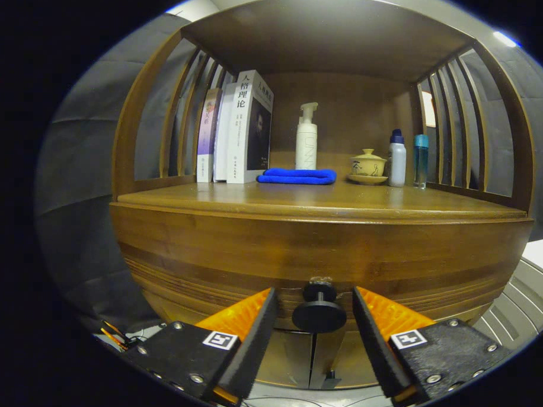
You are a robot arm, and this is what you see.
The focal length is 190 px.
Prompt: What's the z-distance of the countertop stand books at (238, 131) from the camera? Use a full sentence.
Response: The camera is separated from the countertop stand books at (238, 131) by 32.8 centimeters.

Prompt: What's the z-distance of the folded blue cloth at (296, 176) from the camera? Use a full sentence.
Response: The camera is separated from the folded blue cloth at (296, 176) by 34.6 centimeters.

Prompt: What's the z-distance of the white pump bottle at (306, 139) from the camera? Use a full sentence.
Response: The camera is separated from the white pump bottle at (306, 139) by 36.6 centimeters.

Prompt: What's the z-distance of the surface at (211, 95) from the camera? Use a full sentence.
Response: The camera is separated from the surface at (211, 95) by 34.2 centimeters.

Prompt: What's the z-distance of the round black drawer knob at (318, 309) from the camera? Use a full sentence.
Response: The camera is separated from the round black drawer knob at (318, 309) by 10.8 centimeters.

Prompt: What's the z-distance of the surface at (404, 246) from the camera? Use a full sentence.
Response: The camera is separated from the surface at (404, 246) by 12.2 centimeters.

